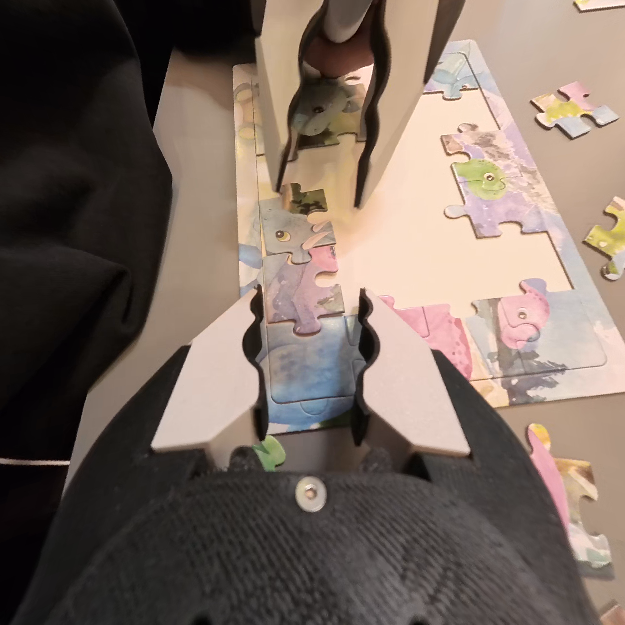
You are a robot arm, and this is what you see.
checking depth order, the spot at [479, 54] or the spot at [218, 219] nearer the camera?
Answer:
spot at [218, 219]
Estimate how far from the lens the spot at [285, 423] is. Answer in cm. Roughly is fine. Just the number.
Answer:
14
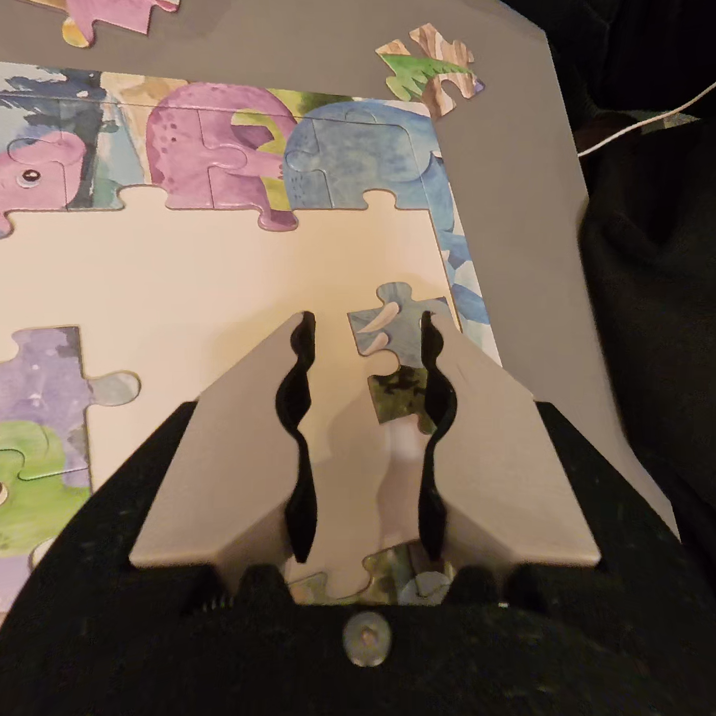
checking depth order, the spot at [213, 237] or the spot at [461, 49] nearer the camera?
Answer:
spot at [213, 237]
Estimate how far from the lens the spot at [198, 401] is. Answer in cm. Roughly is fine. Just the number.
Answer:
10
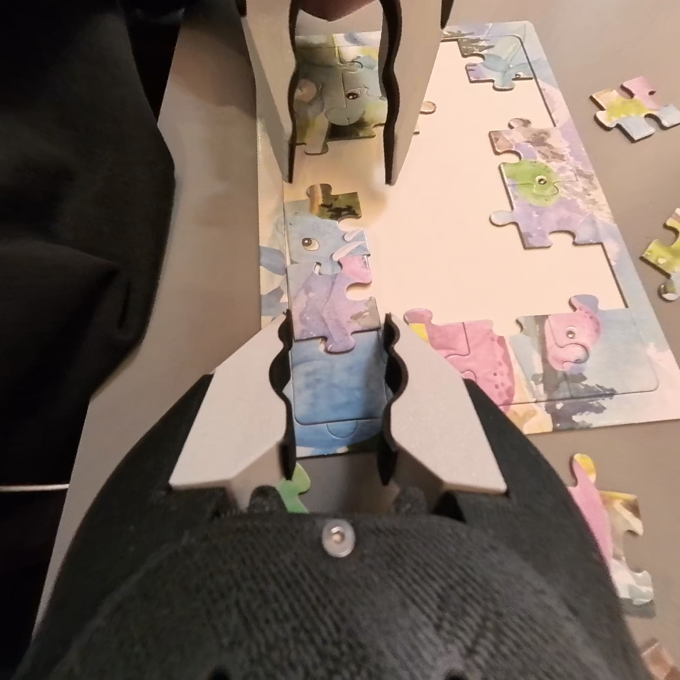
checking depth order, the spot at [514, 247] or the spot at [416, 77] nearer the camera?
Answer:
spot at [416, 77]
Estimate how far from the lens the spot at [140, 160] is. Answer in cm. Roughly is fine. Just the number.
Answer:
16
